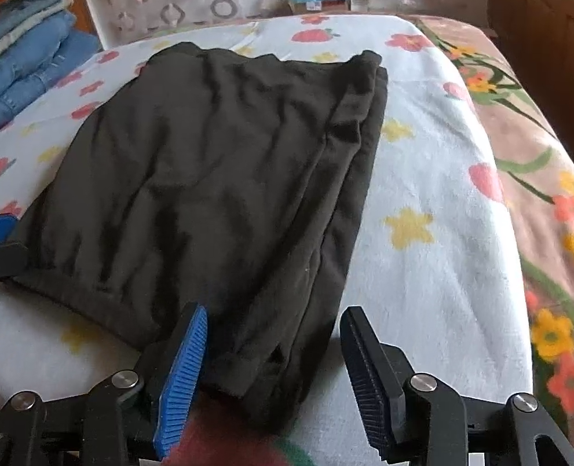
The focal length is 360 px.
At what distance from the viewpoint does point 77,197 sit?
18.7cm

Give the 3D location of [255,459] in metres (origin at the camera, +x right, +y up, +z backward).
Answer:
(-0.010, -0.075, -0.101)

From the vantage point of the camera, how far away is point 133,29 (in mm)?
1900

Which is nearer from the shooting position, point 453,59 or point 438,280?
point 438,280

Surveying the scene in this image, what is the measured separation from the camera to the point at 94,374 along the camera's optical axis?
0.126 m

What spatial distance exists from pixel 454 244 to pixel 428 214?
2.1 centimetres

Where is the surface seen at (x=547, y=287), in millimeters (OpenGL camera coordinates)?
(352, -76, -386)

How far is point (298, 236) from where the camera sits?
145mm

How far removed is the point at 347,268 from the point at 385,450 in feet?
0.282

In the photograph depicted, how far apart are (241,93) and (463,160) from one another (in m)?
0.171

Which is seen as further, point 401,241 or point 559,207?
point 559,207

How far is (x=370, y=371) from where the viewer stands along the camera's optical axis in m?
0.085

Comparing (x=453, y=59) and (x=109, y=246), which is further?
(x=453, y=59)

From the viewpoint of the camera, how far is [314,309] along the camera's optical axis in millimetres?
129

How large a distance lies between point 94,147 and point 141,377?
0.629 ft

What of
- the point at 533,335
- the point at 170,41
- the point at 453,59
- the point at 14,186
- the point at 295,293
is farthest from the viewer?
the point at 453,59

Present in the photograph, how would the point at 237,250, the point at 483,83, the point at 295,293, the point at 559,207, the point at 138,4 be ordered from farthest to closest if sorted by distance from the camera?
the point at 138,4 > the point at 483,83 > the point at 559,207 > the point at 237,250 > the point at 295,293

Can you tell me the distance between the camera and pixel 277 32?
37.0 centimetres

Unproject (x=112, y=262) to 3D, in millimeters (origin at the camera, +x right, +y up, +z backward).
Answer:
(-82, -15, -155)

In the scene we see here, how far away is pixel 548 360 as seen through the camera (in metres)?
0.321

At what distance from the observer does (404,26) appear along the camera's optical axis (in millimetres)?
349

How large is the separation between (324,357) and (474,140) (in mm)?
162

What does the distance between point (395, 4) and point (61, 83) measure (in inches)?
74.41
